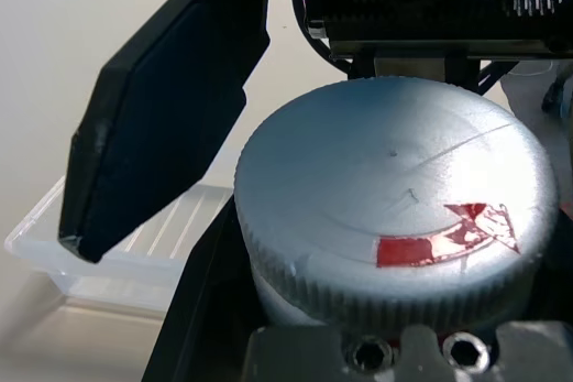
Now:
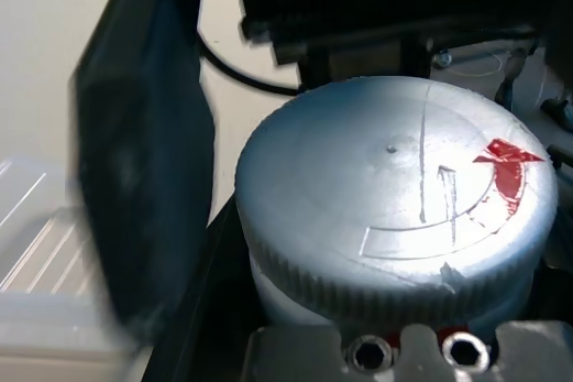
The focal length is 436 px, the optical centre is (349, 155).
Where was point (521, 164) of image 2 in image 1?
moved
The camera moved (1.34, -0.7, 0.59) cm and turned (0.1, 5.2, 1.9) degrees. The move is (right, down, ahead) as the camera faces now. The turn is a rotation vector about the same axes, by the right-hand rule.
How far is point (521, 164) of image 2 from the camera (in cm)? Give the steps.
Match in image 1: it moved, so can't triangulate
Depth by eye ≈ 8.6 cm
